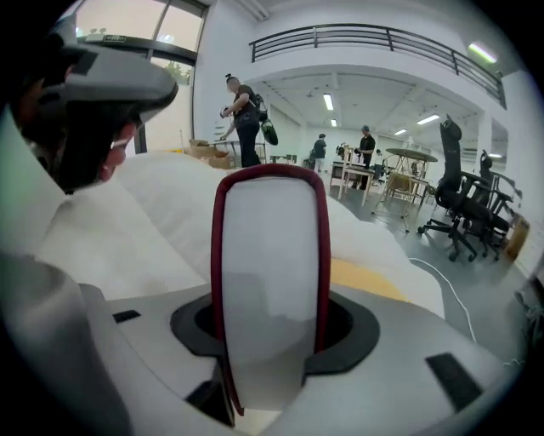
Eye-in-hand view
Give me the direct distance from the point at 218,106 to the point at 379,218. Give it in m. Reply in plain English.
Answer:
Around 3.34 metres.
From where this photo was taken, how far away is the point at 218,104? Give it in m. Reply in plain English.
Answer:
I'd say 2.00 metres.
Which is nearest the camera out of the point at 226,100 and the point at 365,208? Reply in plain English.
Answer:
Should be the point at 365,208.
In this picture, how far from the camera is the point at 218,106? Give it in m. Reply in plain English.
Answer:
The camera is 2.04 metres from the point at 218,106.
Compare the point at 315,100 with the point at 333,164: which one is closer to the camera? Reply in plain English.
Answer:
The point at 333,164 is nearer the lens.
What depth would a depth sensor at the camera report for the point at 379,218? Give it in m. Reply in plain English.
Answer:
It's 1.12 metres away.
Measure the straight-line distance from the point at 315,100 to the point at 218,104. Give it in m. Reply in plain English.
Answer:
roughly 3.52 metres
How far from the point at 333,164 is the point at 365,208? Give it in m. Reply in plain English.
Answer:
Around 1.29 metres.
